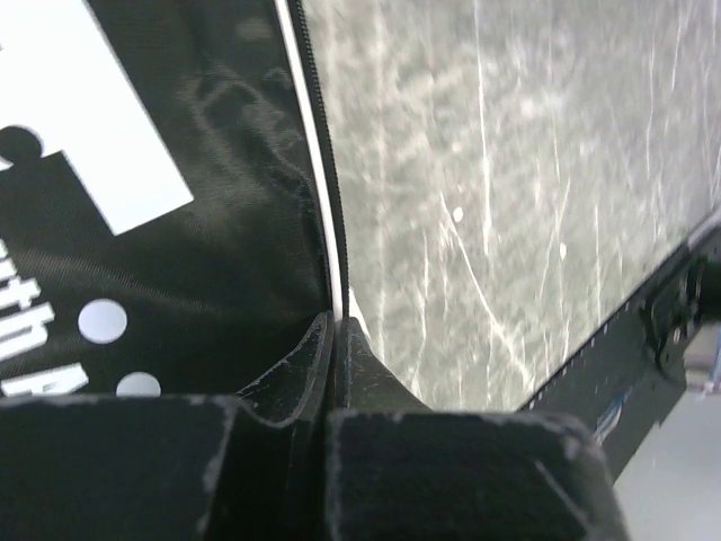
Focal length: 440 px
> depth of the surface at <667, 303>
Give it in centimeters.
38.2 cm or so.
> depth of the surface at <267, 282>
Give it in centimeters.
Roughly 19.1 cm.
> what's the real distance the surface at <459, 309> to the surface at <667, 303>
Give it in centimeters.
~24.9 cm
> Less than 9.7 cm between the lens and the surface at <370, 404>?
yes
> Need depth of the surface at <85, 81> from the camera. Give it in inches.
That's 6.0 in.
